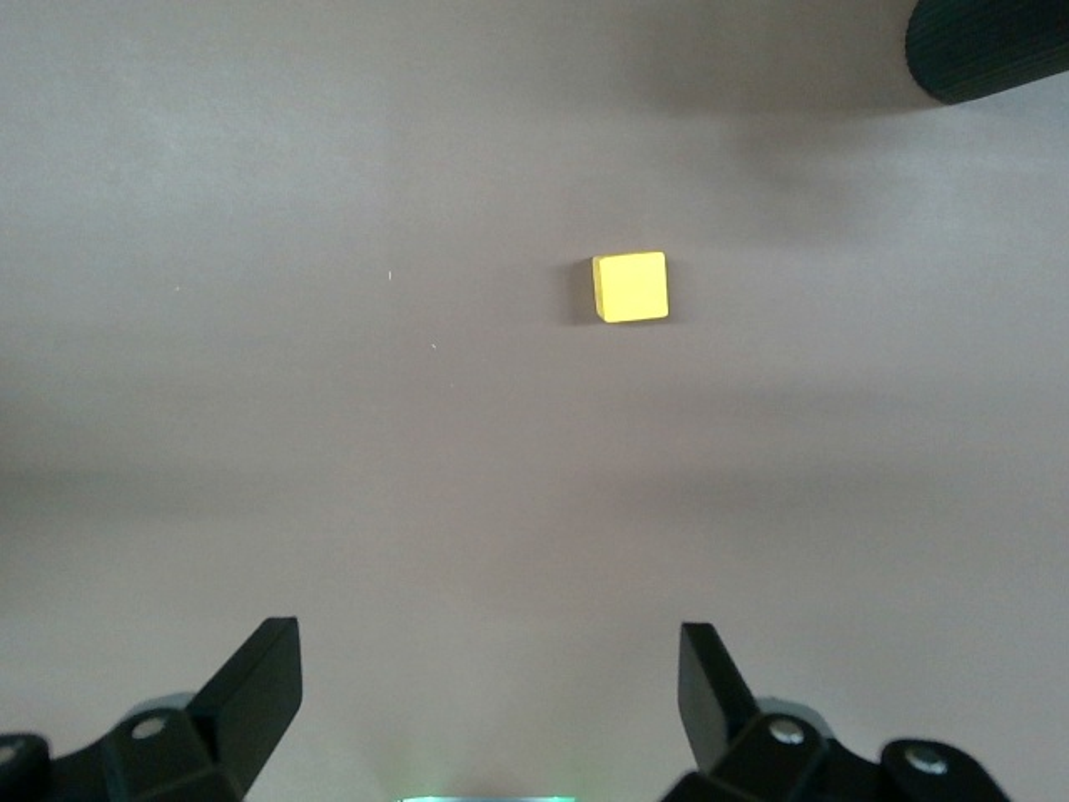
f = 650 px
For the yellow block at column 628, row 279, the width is 2.1 in.
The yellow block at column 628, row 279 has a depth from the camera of 19.3 in.
